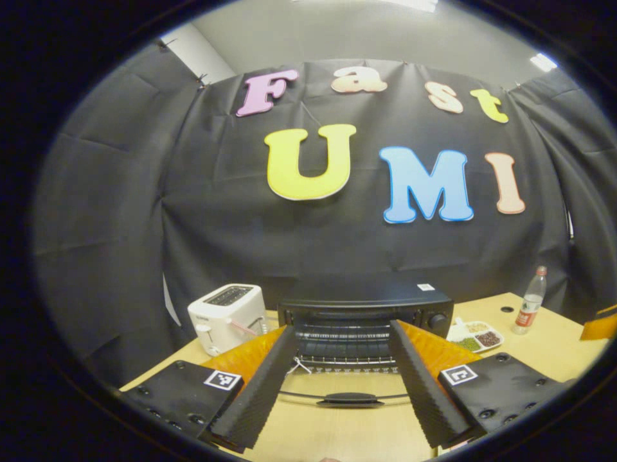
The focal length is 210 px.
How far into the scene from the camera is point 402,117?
65.6 cm

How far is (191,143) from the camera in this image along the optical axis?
2.668ft

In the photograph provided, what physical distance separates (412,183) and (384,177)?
109 millimetres

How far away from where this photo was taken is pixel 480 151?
0.57 metres

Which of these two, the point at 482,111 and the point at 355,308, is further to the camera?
the point at 482,111

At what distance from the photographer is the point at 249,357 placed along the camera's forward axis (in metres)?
0.10

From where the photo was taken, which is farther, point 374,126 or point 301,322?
point 374,126

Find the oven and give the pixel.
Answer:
(365, 319)

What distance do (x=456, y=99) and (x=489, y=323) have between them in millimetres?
1094

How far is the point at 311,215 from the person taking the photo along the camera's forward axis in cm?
70.5

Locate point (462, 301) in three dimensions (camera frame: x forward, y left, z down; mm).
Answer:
(584, -584, 316)

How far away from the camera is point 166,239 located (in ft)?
2.45

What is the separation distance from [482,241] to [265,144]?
0.97m

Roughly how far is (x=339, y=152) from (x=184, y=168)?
27.77 inches

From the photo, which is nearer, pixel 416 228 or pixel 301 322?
pixel 301 322

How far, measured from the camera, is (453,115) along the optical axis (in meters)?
0.60

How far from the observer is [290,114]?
2.473 feet

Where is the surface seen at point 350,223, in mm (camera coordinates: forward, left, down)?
(686, -142, -29)
